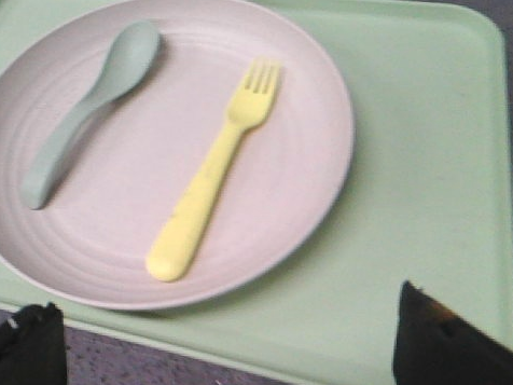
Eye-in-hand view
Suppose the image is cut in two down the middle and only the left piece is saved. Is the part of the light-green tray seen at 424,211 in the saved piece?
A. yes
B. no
B
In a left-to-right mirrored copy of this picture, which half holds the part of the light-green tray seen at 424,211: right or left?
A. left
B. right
A
